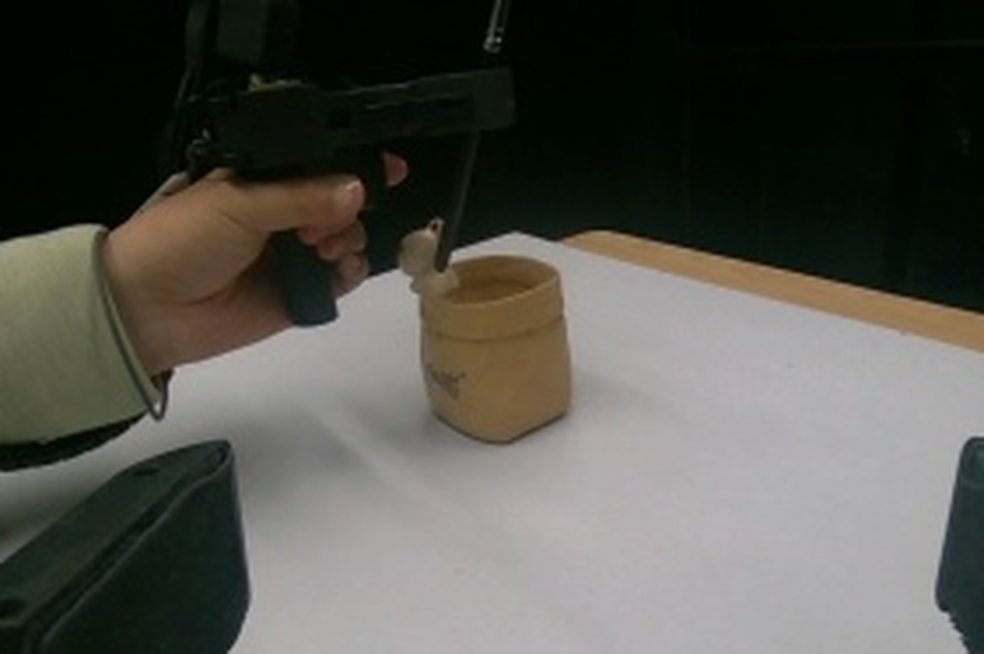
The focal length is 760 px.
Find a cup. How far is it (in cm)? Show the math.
Position in the image: (495, 347)
Edge pixels: (421, 357), (564, 342)
Size in the image = sqrt((564 - 421)**2 + (357 - 342)**2) = 144 px
Actual size ~ 7.4 cm
Depth = focal length * actual size / size in the image = 760 * 7.4 / 144 = 39.1 cm
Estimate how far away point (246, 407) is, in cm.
46.4
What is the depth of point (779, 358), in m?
0.442
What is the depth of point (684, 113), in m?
1.409
